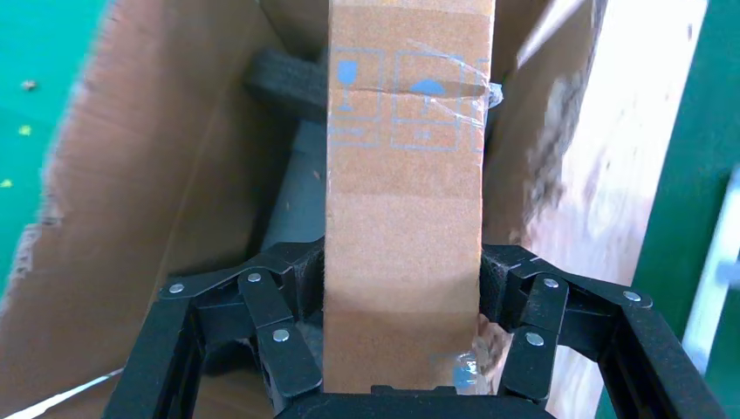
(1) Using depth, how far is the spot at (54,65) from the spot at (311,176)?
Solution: roughly 38.4 cm
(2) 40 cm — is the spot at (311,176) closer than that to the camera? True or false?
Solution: false
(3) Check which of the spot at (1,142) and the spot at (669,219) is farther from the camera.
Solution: The farther one is the spot at (1,142).
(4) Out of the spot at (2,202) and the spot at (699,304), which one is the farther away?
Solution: The spot at (2,202) is more distant.
